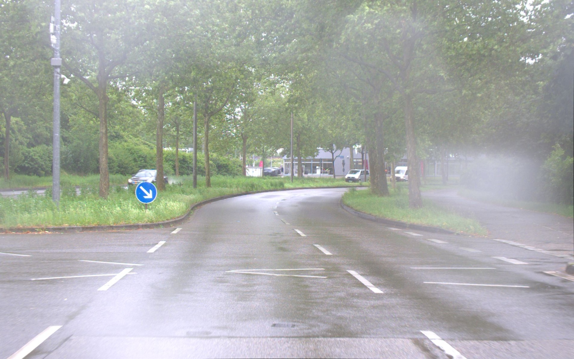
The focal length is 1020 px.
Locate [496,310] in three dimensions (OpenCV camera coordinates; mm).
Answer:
(2350, 1488, 11396)

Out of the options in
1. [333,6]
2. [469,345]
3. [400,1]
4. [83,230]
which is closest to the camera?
[469,345]

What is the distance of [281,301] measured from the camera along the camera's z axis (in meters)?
11.7

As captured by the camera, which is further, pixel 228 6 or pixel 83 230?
pixel 228 6

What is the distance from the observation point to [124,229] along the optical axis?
2526 cm

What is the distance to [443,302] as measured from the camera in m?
12.0

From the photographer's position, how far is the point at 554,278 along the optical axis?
15044 mm

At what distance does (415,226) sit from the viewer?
3063 centimetres

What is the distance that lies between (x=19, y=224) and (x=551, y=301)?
15857mm

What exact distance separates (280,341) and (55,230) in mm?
16627

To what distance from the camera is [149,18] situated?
120 ft

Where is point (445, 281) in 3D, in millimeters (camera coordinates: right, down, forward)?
(2242, 1475, 14338)

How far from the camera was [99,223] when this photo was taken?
83.4 ft

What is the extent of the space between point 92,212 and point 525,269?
1327 cm

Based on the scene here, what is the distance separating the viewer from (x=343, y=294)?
12564 millimetres

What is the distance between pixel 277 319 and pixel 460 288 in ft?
13.0

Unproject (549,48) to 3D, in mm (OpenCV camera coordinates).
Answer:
(8512, -4067, 32976)

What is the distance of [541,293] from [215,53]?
30023 mm

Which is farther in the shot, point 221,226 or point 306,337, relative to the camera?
point 221,226

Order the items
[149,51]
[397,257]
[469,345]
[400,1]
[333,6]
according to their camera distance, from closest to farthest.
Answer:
[469,345] < [397,257] < [400,1] < [149,51] < [333,6]

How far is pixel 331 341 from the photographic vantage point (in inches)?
355

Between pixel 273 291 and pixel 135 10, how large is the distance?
21725mm

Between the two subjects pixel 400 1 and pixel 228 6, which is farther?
pixel 228 6
